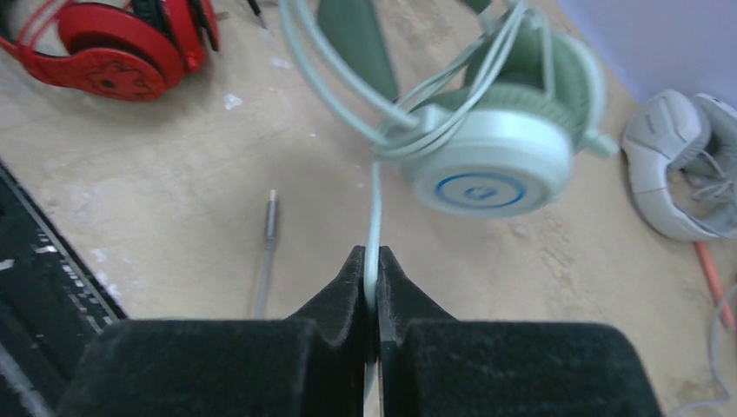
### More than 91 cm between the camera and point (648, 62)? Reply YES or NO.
NO

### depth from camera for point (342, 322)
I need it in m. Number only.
0.076

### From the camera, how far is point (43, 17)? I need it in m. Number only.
0.317

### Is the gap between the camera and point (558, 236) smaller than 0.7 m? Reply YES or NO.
YES

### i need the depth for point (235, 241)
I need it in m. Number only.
0.338

